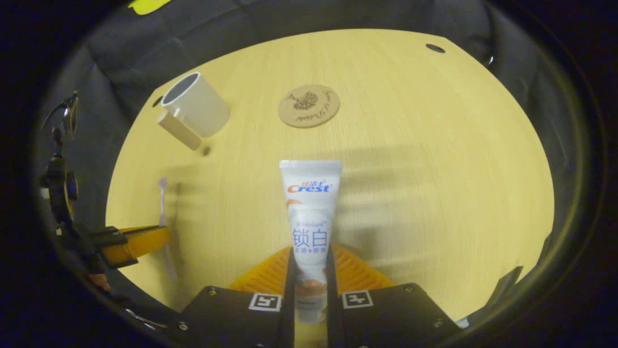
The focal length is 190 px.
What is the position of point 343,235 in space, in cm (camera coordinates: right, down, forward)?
(3.3, 6.9, 16.7)

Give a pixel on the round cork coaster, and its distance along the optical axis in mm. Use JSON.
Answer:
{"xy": [308, 106], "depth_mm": 236}

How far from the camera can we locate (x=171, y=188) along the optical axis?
0.234 metres

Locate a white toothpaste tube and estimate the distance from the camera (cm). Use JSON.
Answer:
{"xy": [310, 208], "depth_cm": 10.8}

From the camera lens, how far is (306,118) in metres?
0.228

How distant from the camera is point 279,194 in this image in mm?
197

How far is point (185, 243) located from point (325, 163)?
232 mm

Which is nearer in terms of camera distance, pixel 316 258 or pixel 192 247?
pixel 316 258

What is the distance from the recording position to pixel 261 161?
21.8cm

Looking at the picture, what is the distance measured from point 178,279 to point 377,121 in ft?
1.249

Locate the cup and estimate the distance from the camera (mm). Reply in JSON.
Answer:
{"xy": [197, 106], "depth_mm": 199}

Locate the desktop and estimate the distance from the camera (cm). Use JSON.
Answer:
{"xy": [427, 175], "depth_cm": 17.2}

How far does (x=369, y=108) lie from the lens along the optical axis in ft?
0.728

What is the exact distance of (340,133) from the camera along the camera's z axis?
0.215 metres

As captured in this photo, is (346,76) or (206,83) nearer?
(206,83)

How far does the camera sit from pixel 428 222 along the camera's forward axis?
15.3 cm

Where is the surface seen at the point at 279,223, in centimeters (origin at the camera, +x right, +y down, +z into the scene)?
(-3.1, 6.0, 18.4)

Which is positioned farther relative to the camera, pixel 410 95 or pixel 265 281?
pixel 410 95

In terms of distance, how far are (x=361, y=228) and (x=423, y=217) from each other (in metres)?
0.068

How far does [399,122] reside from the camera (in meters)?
0.205

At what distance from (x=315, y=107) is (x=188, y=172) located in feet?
0.725
